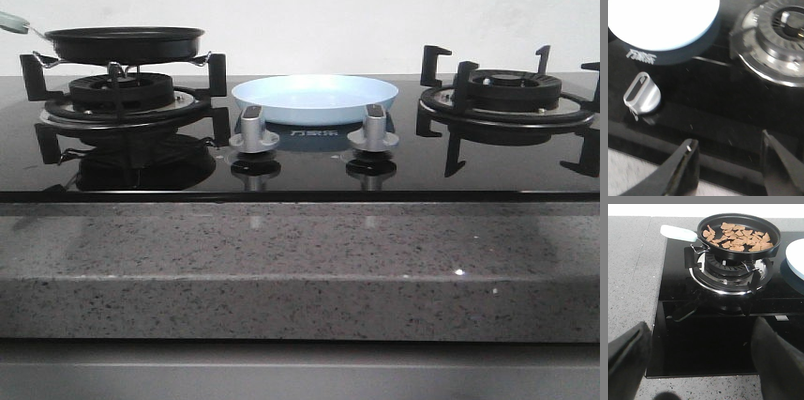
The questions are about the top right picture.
<question>How far the fingers are from the plate at pixel column 660, row 23, in m? Just the number.</question>
<answer>0.298</answer>
